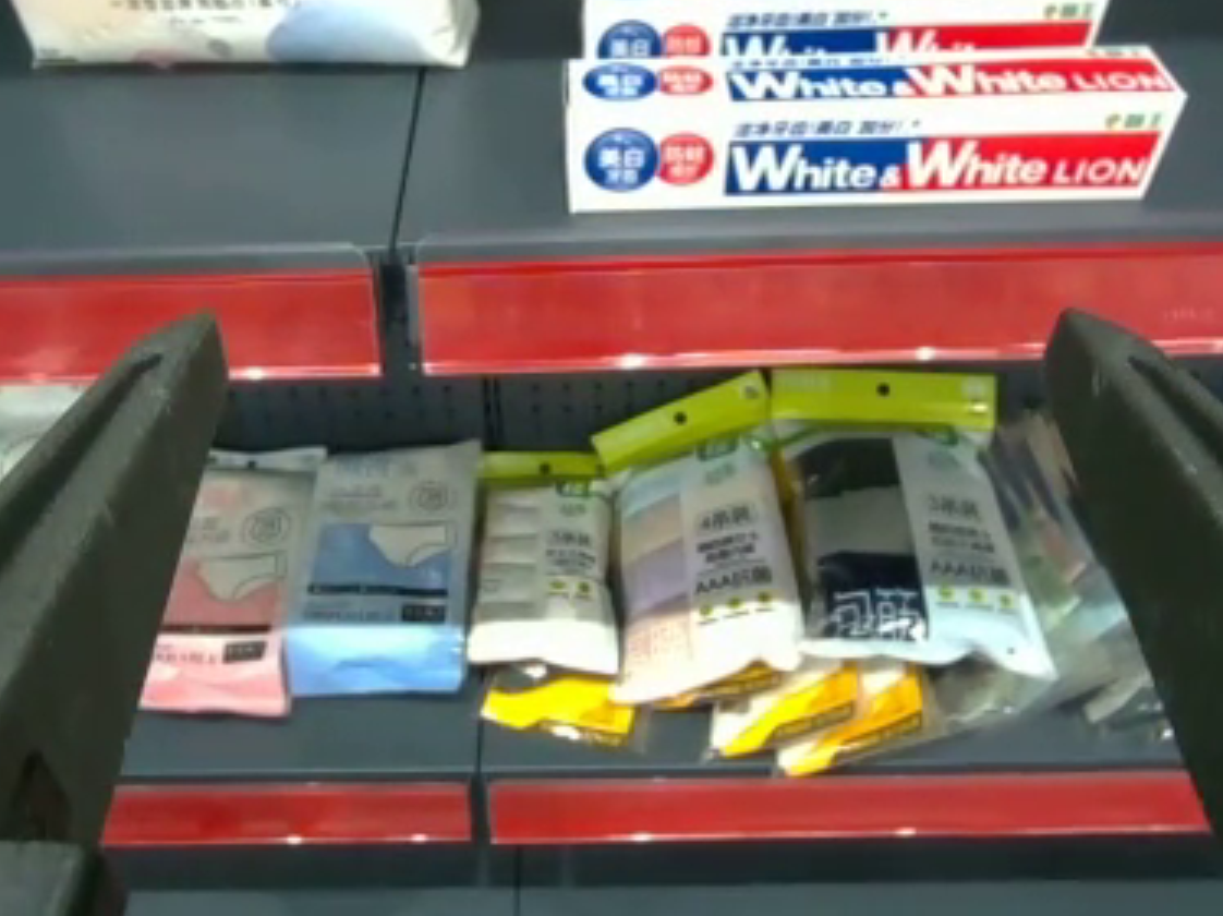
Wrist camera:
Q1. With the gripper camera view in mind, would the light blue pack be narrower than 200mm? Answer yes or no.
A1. yes

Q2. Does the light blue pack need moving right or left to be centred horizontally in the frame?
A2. right

